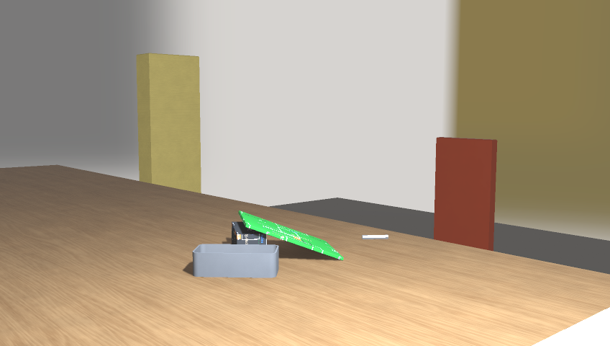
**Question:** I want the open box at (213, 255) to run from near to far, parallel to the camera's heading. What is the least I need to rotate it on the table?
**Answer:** 88 deg.

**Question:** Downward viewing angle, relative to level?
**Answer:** 6 deg.

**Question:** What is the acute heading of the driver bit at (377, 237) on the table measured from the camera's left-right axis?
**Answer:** 5 deg.

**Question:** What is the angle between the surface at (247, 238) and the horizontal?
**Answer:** 90 deg.

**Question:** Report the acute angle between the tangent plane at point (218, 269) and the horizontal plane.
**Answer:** 90 deg.

